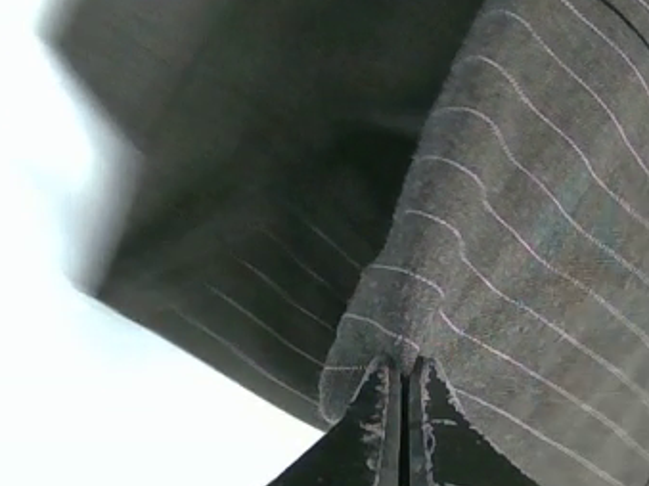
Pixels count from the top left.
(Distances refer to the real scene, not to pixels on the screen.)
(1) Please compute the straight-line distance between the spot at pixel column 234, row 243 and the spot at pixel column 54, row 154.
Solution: It's about 56 millimeters.
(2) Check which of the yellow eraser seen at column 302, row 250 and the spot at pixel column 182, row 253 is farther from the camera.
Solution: I don't see a yellow eraser.
